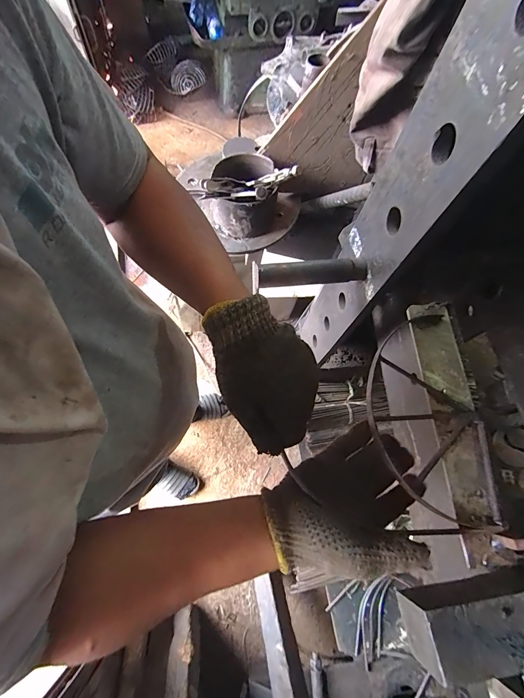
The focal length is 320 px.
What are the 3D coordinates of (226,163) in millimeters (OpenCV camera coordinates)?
(-64, -312, 537)

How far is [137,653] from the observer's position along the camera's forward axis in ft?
2.73

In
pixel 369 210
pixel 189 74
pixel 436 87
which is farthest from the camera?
pixel 189 74

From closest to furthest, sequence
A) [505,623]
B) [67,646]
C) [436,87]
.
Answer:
[67,646] → [505,623] → [436,87]

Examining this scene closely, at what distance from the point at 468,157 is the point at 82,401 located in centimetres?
34.8

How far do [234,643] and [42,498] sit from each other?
3.931 feet

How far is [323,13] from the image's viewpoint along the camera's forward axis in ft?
5.03

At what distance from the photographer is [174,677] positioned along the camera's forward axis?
2.553ft

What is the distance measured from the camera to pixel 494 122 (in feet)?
0.83

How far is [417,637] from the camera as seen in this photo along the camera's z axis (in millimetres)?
269

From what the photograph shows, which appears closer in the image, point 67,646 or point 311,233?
point 67,646

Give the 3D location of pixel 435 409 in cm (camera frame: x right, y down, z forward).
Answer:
(18.8, 6.8, 36.2)

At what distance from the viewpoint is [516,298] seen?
588 mm

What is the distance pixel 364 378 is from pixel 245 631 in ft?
3.04

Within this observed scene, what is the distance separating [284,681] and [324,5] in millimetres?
2557

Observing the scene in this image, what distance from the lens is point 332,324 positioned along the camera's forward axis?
0.64 metres

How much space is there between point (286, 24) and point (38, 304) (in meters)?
2.07

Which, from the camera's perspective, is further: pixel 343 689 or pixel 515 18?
pixel 343 689

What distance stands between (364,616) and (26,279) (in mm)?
976

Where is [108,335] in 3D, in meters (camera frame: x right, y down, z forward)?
(-0.127, -0.011, 0.249)

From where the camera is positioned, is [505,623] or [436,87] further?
[436,87]

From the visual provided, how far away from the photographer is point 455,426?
354 mm

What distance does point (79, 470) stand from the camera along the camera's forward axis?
203 mm
